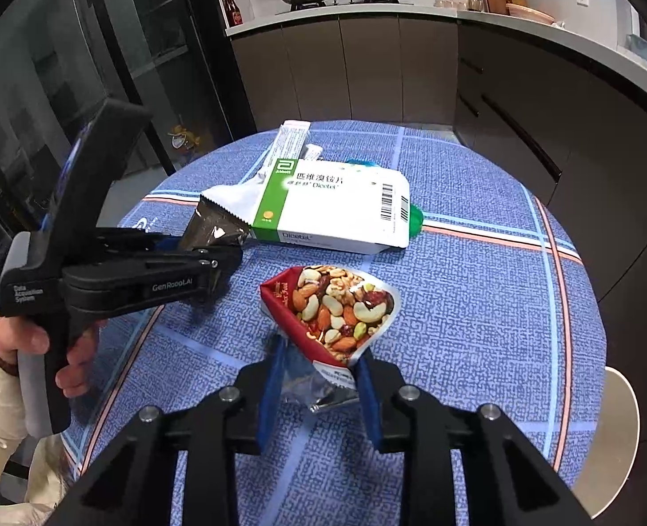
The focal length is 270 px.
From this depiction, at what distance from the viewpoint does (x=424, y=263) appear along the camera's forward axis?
0.649 feet

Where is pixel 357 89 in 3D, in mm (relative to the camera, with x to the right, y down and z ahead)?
(194, -984, 1323)

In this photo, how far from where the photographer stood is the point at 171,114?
137.3 centimetres

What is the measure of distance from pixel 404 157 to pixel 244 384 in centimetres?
28.8

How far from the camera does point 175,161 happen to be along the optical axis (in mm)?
1348

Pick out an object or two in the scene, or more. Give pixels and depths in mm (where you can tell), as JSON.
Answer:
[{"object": "stool", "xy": [617, 426]}, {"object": "red nut packet", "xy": [337, 311], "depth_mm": 118}]

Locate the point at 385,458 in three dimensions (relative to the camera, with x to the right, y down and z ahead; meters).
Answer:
(0.035, 0.107, 0.120)

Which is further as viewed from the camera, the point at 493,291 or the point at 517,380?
the point at 493,291

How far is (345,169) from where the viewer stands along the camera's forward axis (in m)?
0.224

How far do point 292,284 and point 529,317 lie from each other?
0.546 feet

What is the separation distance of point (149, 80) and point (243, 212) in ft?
5.846

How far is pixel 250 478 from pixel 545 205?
2.969 ft

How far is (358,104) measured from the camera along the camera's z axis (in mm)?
1396

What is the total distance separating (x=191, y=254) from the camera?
0.155m

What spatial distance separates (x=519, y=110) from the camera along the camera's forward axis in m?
0.643

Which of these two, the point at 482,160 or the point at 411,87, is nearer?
the point at 482,160

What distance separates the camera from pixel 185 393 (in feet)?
0.519

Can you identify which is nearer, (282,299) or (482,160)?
(282,299)
